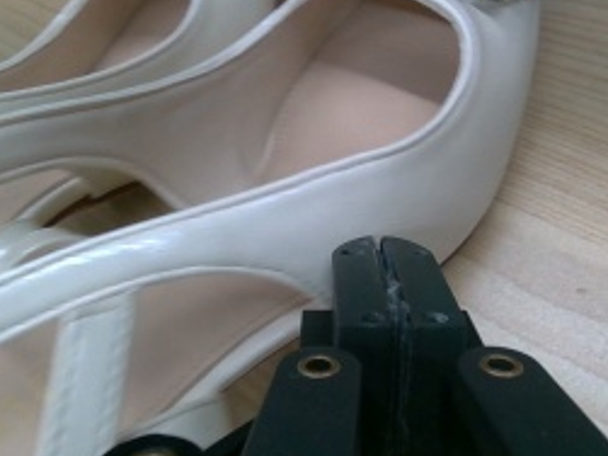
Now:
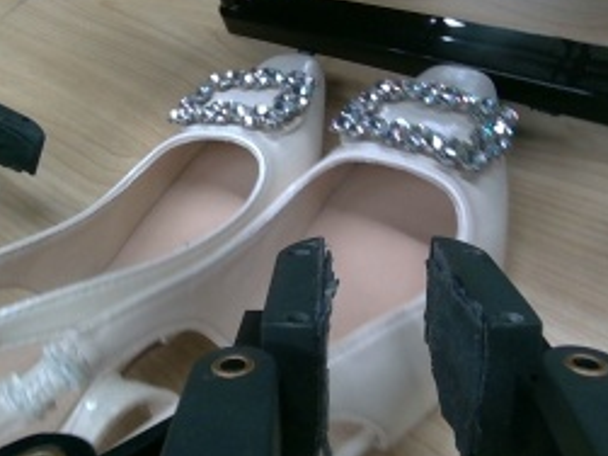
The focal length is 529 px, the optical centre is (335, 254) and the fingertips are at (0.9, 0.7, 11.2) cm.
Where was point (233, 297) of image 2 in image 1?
[182, 143]
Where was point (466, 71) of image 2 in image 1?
out of view
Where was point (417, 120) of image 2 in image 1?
out of view
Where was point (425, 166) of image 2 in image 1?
out of view
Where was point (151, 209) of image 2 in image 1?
[96, 64]
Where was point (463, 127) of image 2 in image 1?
out of view
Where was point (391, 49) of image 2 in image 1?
out of view
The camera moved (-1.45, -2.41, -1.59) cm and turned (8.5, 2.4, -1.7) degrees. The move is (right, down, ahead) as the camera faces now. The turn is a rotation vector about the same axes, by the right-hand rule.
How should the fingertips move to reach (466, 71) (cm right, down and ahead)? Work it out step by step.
In image 1: out of view, so can't triangulate
Estimated depth ~ 21.9 cm
Right of the camera = (x - centre x) * depth / focal length = (466 - 335) * 21.9 / 529 = 5.4 cm
Down from the camera = (y - centre y) * depth / focal length = (71 - 254) * 21.9 / 529 = -7.6 cm
From the fingertips = (right, down, depth) - fingertips = (5.4, -7.6, 21.9) - (0.9, 0.7, 11.2) = (4.5, -8.3, 10.7) cm
Between the fingers? no
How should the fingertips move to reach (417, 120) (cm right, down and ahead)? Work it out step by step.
In image 1: out of view, so can't triangulate
Estimated depth ~ 17.2 cm
Right of the camera = (x - centre x) * depth / focal length = (417 - 335) * 17.2 / 529 = 2.7 cm
Down from the camera = (y - centre y) * depth / focal length = (120 - 254) * 17.2 / 529 = -4.4 cm
From the fingertips = (right, down, depth) - fingertips = (2.7, -4.4, 17.2) - (0.9, 0.7, 11.2) = (1.8, -5.1, 6.0) cm
Between the fingers? no
